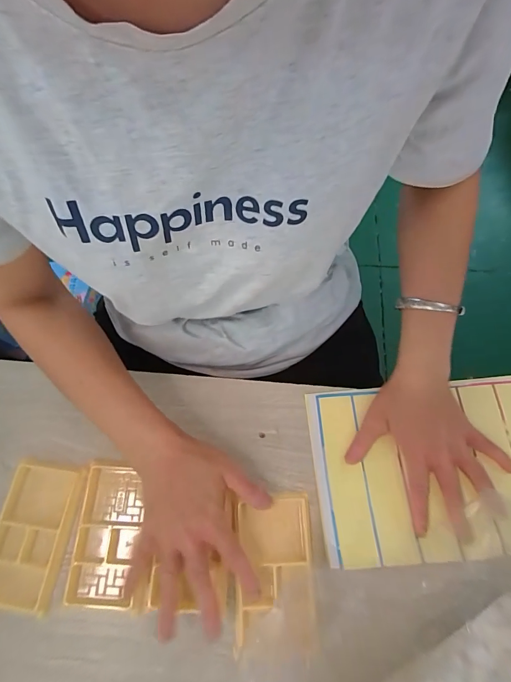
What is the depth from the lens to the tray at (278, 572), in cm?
33.7
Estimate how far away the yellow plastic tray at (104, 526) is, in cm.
36.0
